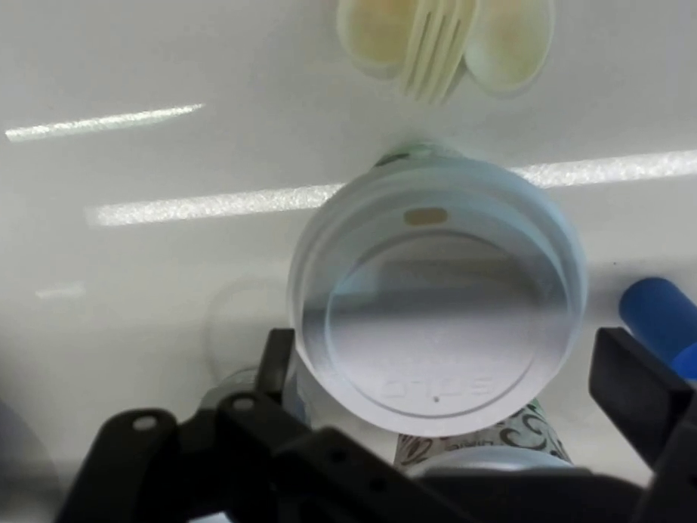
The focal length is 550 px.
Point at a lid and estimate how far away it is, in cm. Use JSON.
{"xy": [438, 310], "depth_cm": 15.2}
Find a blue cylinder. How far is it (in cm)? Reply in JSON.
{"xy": [680, 329], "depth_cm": 23.6}
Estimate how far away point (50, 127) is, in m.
0.274
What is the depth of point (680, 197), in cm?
26.0
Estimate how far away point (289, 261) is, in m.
0.292
